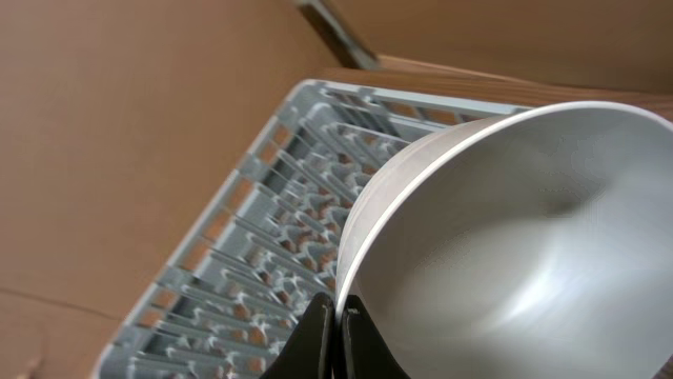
**What is the distance between the camera and the spot at pixel (402, 278)?**
Roughly 145 mm.

**Quick one: depth of the spot at pixel (147, 25)?**
Roughly 515 mm.

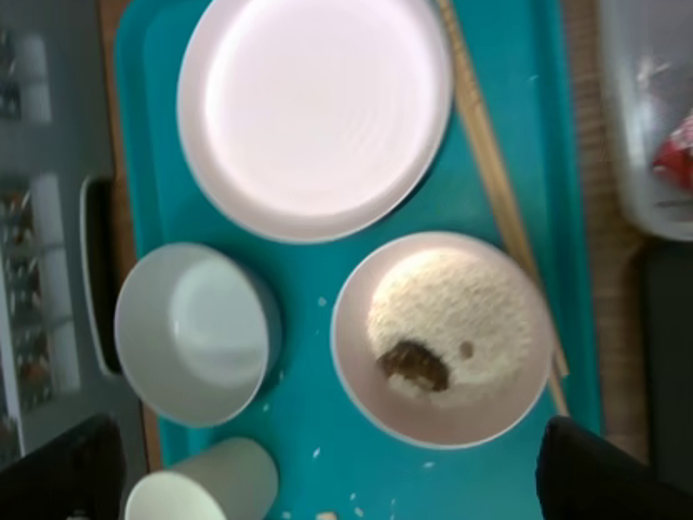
**What is the distance between the camera and the spot at pixel (229, 205)?**
Roughly 365 mm.

**Quick one: depth of the spot at pixel (387, 370)?**
Roughly 337 mm.

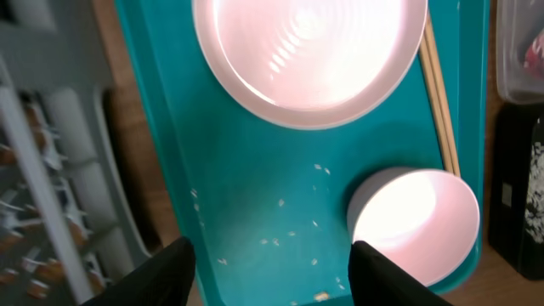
**What is the distance between the camera and the spot at pixel (232, 160)?**
Roughly 258 mm.

**Quick one: depth of the spot at pixel (326, 201)?**
Roughly 278 mm.

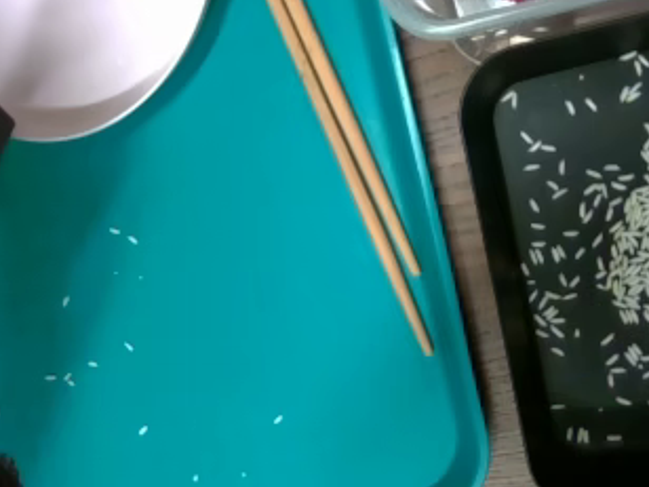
**What is the distance between the camera and the spot at pixel (87, 235)?**
Roughly 357 mm.

**Quick one: depth of the spot at pixel (72, 317)?**
Roughly 368 mm.

